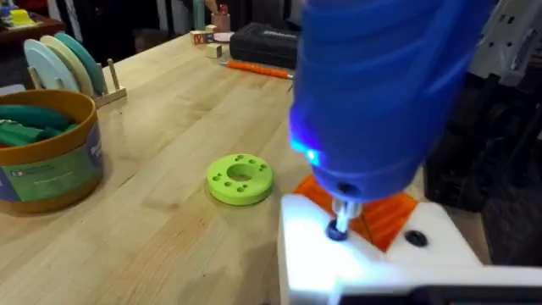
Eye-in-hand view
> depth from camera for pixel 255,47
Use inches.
30.8in
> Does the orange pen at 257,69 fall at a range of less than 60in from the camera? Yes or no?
yes
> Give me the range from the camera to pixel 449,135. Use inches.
16.8in
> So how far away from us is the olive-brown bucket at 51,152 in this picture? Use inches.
12.5in
